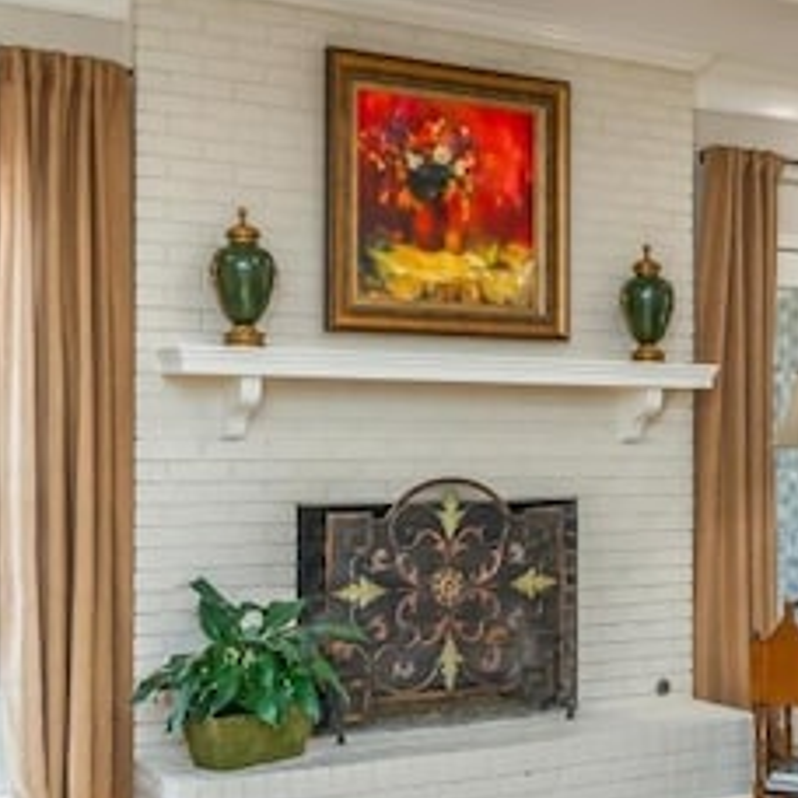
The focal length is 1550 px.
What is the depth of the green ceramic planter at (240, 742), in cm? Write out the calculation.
Endpoints: (183, 742), (313, 733)
Actual size ≈ 37.8 cm
Size in the image = sqrt((313 - 183)^2 + (742 - 733)^2) = 130 px
Distance from the camera = focal length * actual size / size in the image = 1550 * 37.8 / 130 = 450.7 cm
